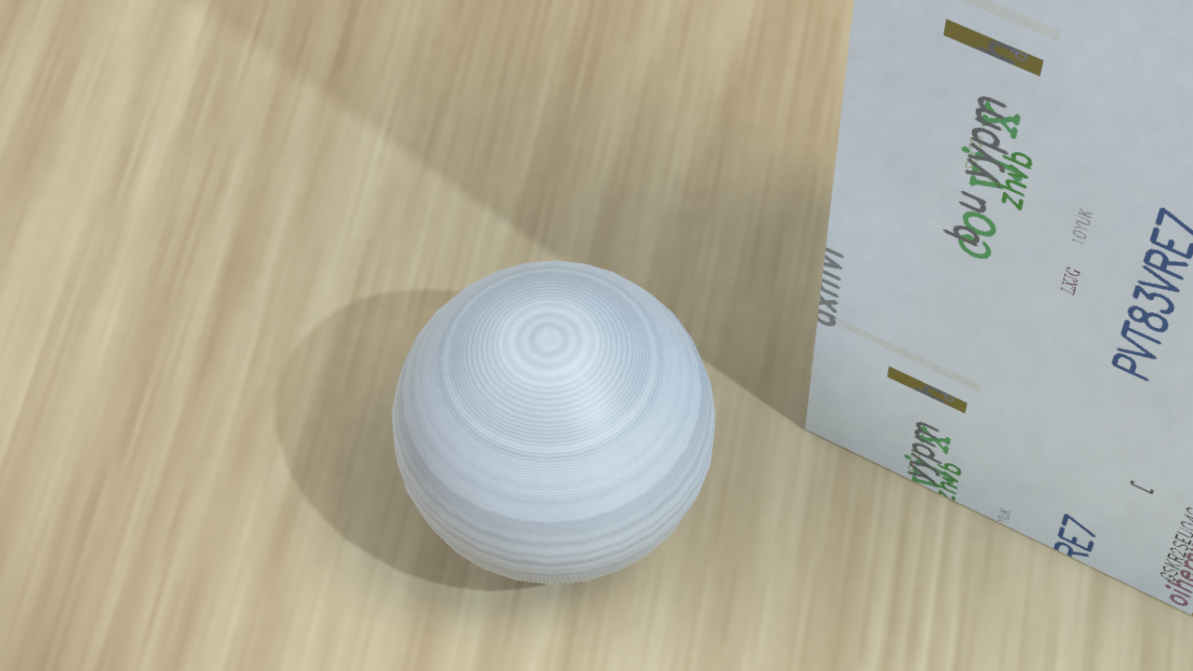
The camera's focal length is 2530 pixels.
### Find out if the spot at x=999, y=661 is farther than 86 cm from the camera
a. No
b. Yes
a. No

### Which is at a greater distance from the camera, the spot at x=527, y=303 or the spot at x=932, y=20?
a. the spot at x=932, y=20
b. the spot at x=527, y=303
b. the spot at x=527, y=303

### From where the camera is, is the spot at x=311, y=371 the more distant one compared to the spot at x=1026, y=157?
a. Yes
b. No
a. Yes

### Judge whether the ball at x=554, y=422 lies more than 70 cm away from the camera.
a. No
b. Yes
a. No

